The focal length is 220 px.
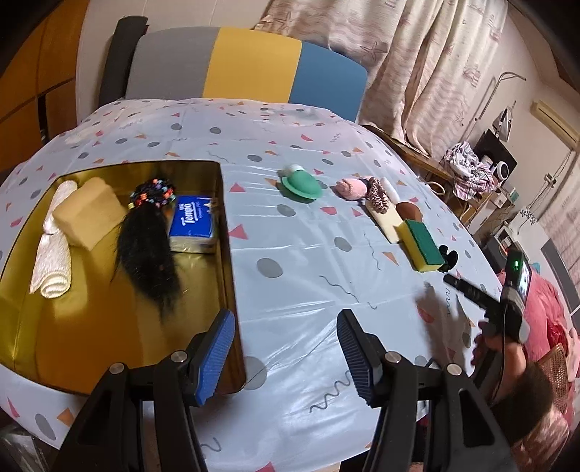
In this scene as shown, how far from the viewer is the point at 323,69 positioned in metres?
0.756

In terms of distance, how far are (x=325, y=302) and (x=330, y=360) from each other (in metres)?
0.068

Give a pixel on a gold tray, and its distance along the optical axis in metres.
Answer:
(109, 327), 0.152 metres

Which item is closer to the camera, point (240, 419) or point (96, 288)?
point (240, 419)

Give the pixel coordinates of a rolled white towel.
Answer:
[51, 251]

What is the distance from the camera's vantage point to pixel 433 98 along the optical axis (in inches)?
35.15

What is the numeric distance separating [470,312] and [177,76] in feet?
4.060

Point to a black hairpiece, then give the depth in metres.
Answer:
[145, 247], 0.178 metres

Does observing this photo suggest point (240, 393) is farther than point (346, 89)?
No

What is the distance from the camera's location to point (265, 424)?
0.145 m

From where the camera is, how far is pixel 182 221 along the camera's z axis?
0.218 metres

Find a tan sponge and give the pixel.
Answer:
(91, 214)

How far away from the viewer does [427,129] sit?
1.066m

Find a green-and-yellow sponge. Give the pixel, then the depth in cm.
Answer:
[422,245], 34.9 cm

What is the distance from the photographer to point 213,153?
1.293ft

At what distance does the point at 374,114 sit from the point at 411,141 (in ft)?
0.930

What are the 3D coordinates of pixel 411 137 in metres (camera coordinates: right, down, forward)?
(0.780, -0.715, 1.071)

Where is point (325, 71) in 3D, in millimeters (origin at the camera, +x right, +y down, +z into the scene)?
(189, -841, 765)

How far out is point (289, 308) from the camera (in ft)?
0.746

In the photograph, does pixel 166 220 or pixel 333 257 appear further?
pixel 333 257

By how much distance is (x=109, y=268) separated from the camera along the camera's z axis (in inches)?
7.37

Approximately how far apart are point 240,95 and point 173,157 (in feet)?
2.203

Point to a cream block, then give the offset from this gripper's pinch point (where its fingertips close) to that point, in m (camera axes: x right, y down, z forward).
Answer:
(386, 222), offset (0.196, -0.095, 0.265)
